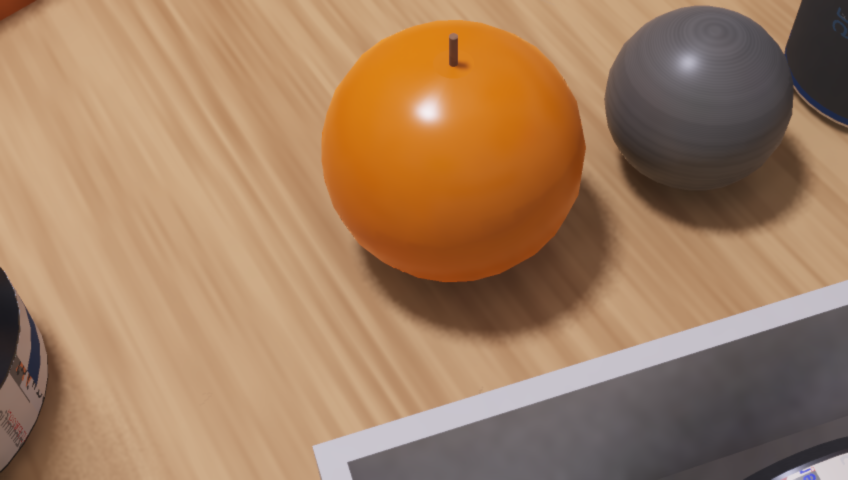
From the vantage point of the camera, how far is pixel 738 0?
41.5 cm

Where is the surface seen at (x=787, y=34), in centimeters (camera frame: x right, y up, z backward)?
(13.9, 7.9, -40.3)

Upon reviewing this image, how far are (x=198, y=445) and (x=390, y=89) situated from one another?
11.7 cm

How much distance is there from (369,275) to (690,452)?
4.52 inches

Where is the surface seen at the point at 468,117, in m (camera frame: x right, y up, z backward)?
(0.012, 0.033, -0.284)

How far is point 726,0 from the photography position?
41.5 cm

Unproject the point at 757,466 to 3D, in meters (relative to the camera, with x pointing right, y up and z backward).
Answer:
(0.094, -0.064, -0.296)

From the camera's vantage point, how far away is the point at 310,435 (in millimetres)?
307

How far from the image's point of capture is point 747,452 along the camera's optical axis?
0.298 metres

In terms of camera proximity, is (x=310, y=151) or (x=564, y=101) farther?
(x=310, y=151)

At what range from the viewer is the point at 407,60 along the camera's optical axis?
296 millimetres

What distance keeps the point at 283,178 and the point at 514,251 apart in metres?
0.100

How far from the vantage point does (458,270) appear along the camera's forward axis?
30.5cm

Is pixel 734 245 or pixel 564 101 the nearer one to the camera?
pixel 564 101

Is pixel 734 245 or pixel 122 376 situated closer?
pixel 122 376

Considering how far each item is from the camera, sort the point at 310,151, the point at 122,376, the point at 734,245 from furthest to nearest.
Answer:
1. the point at 310,151
2. the point at 734,245
3. the point at 122,376

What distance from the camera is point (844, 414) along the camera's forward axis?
0.993 feet

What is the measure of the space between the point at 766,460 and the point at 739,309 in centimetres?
5.2

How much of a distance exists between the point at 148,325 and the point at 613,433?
6.02 inches

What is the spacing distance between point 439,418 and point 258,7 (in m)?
0.241

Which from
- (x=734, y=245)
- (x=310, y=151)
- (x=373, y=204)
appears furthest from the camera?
(x=310, y=151)

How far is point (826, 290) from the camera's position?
244 millimetres

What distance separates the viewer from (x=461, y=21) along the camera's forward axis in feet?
1.022
